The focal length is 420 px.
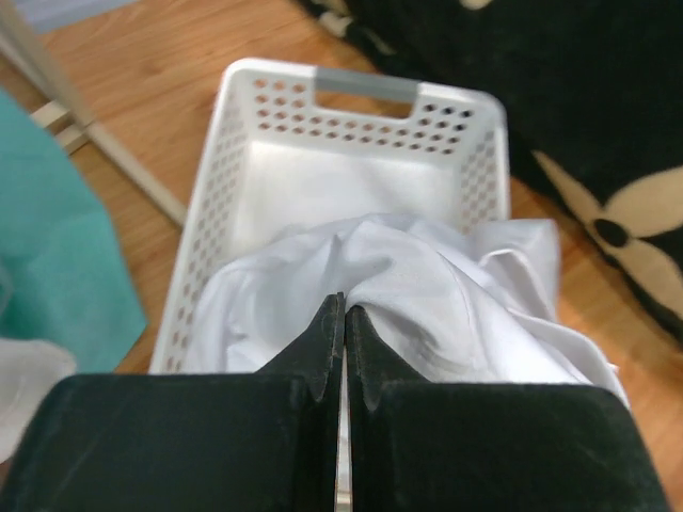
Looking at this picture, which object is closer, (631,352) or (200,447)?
(200,447)

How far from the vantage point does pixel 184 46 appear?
0.409 meters

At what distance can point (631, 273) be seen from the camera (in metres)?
0.319

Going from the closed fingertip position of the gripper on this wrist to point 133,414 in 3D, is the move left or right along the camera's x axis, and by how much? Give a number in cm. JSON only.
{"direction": "left", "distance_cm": 1.6}

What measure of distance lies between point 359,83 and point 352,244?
0.671 ft

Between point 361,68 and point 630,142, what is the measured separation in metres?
0.267

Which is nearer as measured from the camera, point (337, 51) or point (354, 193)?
point (354, 193)

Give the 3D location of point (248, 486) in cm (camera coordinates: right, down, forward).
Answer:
(-0.7, 1.6, 2.9)

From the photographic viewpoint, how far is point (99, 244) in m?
0.303

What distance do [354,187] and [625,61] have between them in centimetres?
21.2

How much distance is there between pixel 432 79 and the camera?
0.376 metres

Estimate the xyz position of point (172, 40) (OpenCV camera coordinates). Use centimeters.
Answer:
(-17.5, -21.9, 41.0)

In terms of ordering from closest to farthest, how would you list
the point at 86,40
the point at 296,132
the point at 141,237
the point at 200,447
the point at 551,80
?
the point at 200,447, the point at 551,80, the point at 141,237, the point at 296,132, the point at 86,40

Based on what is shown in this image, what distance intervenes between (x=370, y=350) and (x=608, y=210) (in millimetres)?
261

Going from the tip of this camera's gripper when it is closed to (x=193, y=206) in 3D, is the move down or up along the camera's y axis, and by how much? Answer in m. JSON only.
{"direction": "up", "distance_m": 0.052}

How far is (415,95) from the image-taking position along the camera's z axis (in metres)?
0.316

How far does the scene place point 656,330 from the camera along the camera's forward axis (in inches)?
14.01

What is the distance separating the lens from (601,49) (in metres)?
0.228

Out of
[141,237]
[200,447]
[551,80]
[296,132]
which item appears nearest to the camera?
[200,447]

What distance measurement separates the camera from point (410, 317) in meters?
0.133

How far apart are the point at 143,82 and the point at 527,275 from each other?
38.0 centimetres

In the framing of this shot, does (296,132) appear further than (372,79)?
Yes

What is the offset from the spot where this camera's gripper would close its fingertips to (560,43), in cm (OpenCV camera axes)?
(12.6, -14.6, 9.2)

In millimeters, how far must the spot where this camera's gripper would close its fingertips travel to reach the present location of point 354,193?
233

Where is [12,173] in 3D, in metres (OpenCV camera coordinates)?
(-0.214, -0.055, 0.262)

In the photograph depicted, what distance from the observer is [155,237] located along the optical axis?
1.106 ft

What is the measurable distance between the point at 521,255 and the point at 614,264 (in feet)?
0.682
